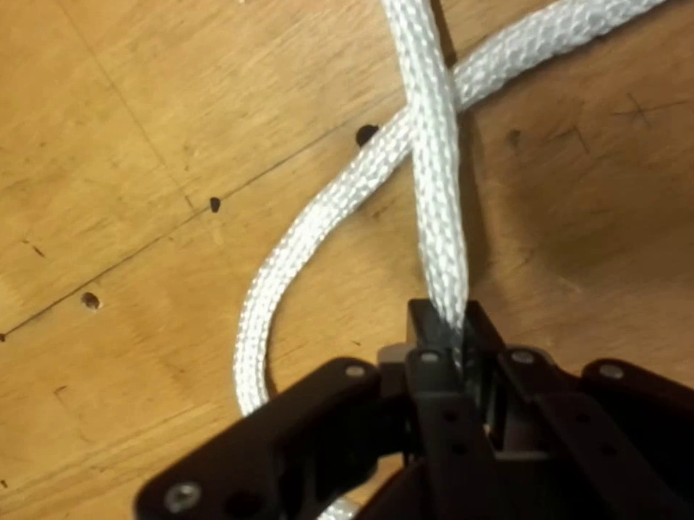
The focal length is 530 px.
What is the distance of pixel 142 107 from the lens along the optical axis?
0.708ft

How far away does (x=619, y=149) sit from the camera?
16.9 centimetres

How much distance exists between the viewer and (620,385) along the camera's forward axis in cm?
11.4

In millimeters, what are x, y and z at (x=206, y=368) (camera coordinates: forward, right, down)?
(256, -68, 52)

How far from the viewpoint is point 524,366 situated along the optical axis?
12.3cm

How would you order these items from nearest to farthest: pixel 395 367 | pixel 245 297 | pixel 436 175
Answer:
pixel 395 367 < pixel 436 175 < pixel 245 297

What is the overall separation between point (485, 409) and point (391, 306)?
8.1 cm

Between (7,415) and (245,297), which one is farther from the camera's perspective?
(7,415)

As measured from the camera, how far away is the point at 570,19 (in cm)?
15.5

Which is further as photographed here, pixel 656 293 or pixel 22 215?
pixel 22 215

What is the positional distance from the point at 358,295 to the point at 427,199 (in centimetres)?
6.8

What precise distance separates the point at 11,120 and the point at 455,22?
197mm

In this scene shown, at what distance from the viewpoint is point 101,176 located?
234 mm

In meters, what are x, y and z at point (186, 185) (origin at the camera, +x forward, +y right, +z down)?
(0.222, -0.067, -0.031)

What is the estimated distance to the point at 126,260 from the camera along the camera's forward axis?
9.71 inches

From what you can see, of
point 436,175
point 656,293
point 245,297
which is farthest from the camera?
point 245,297

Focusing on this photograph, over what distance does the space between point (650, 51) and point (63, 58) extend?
217mm

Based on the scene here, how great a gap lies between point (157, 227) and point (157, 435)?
119 mm

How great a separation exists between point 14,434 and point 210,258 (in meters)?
0.198

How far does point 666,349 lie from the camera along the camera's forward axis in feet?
0.610

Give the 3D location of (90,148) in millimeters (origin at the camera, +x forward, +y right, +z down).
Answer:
(231, -111, -48)

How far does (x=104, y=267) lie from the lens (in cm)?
25.2

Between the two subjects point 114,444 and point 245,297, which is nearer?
point 245,297
